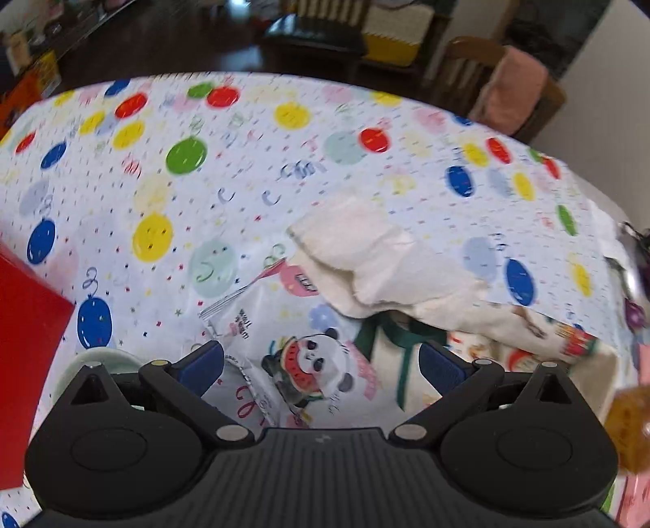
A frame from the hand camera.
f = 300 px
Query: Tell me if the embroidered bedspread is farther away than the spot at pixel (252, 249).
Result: This photo doesn't show any embroidered bedspread.
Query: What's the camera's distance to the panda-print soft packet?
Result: 175 mm
